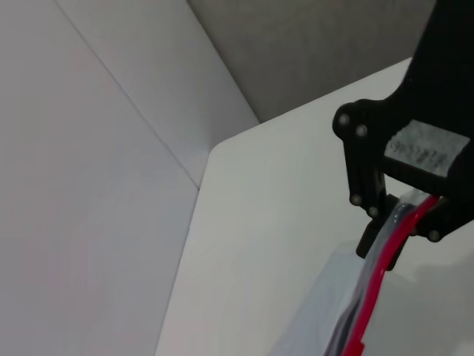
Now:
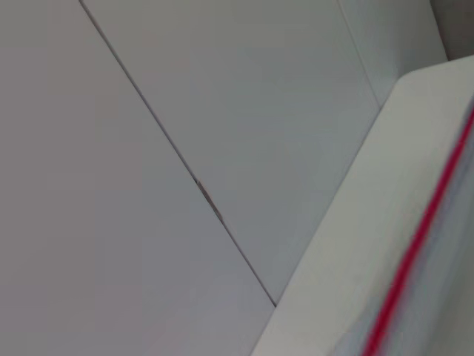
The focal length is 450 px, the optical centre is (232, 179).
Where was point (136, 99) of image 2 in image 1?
out of view
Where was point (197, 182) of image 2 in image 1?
out of view
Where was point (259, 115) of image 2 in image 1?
[49, 257]
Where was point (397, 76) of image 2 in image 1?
[209, 150]
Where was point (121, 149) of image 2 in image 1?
out of view
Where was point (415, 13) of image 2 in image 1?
[214, 81]
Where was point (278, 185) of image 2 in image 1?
[93, 330]
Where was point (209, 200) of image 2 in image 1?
out of view
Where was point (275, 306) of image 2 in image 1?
out of view
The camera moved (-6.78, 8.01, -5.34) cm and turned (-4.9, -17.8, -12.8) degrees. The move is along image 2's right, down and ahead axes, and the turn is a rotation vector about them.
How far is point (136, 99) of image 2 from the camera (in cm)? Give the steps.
Same point in image 1: out of view, so can't triangulate
Estimated depth ~ 36.9 cm
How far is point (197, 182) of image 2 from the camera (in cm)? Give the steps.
Same point in image 1: out of view, so can't triangulate
Estimated depth ~ 42.0 cm
